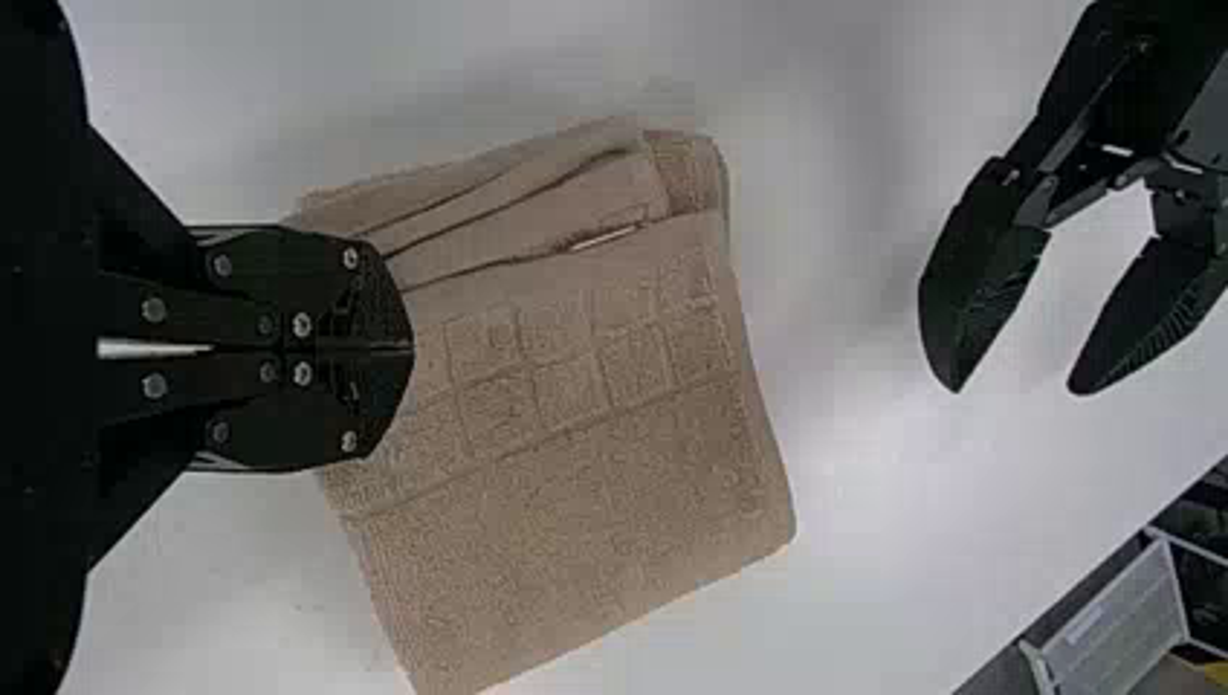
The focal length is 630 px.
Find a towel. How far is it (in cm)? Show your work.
Position in the image: (569, 487)
Edges: (480, 158), (601, 635)
Size in the image = √((601 − 480)² + (635 − 158)²) = 492 px
Physical size ≈ 20.4 cm
Distance from the camera = focal length × physical size ÷ size in the image = 630 × 20.4 ÷ 492 = 26.1 cm
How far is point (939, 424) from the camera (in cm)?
37.7
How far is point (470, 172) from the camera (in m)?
0.237
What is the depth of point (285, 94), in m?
0.228
